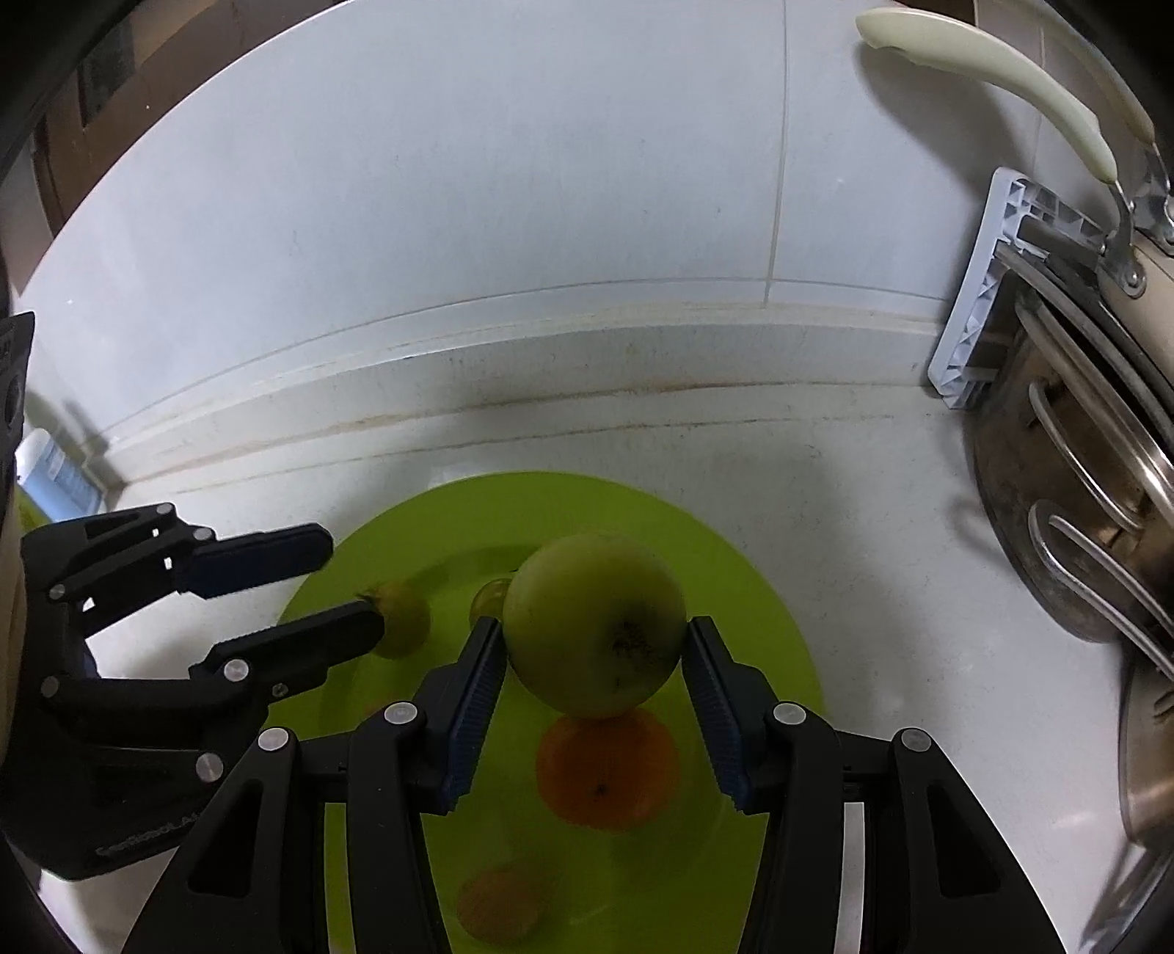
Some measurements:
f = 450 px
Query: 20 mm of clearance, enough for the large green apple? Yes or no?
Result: no
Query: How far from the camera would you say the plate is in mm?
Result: 146 mm
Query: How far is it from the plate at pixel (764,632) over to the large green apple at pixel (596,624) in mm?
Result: 78 mm
